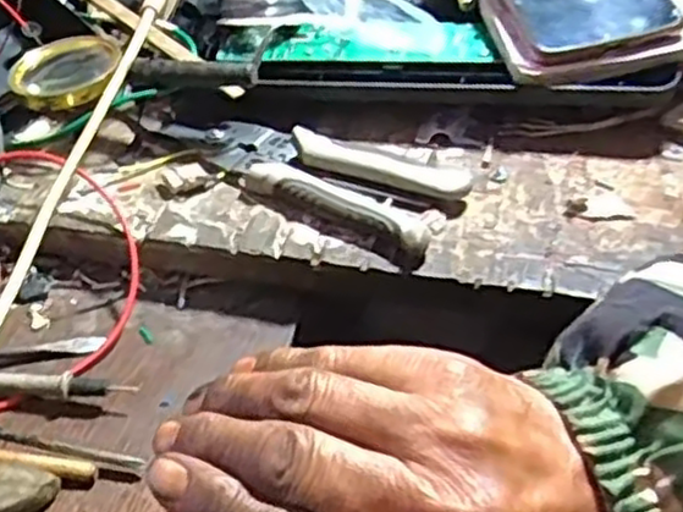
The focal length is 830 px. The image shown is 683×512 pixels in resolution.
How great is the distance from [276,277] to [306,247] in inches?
0.85

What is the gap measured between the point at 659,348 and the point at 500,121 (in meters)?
0.232

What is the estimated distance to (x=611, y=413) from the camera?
279 mm

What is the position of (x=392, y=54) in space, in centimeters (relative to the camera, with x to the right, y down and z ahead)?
(2.8, -11.8, 49.1)

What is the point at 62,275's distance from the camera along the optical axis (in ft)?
1.421

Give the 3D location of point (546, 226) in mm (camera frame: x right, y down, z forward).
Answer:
(95, -16, 433)

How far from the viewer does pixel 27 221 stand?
42.9cm

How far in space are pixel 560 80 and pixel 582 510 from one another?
265 mm

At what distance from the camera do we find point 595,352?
0.964 ft

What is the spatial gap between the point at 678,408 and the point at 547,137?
247 mm

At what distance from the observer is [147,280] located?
434 millimetres

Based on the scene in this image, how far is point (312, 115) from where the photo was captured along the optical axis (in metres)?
0.490

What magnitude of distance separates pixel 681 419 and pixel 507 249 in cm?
15.3

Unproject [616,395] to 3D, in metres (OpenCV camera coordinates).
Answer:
(0.080, 0.041, 0.282)

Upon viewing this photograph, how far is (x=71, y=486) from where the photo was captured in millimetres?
341

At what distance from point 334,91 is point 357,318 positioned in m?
0.136

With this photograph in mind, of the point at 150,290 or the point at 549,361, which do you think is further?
the point at 150,290

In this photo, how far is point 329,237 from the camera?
0.419 metres

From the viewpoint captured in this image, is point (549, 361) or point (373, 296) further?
point (373, 296)

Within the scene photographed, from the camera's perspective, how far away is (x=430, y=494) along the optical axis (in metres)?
0.234
